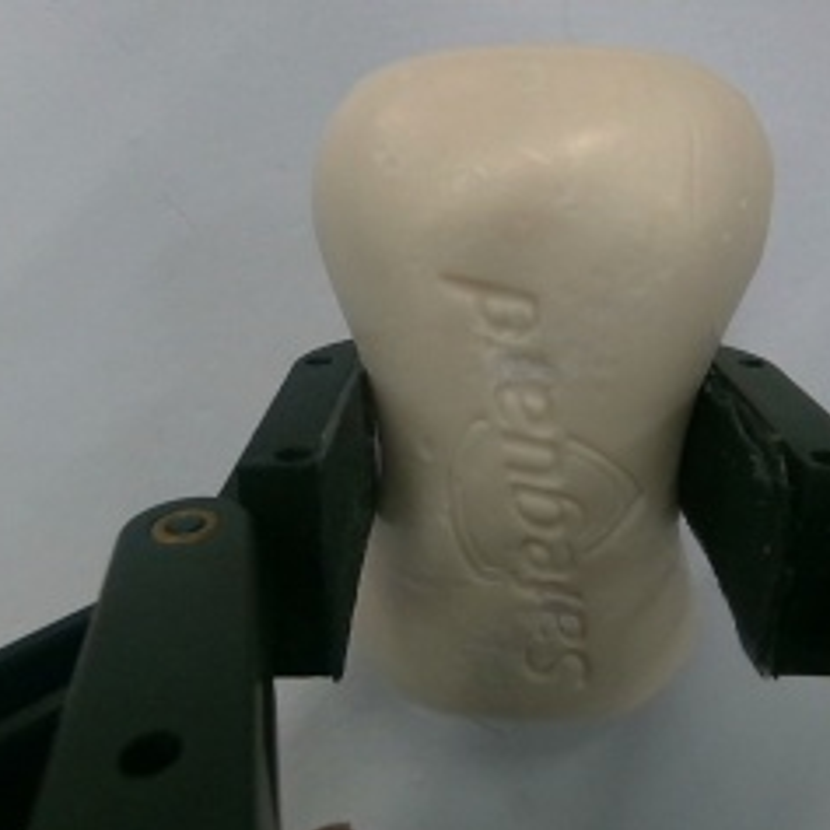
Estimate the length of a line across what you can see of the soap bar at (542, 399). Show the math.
Real span ≈ 8.4 cm
Edge pixels: (542, 47), (542, 716)
Apparent span = 716 − 47 = 669 px
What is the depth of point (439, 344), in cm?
8.5
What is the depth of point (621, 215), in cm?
7.7
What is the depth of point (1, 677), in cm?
6.6
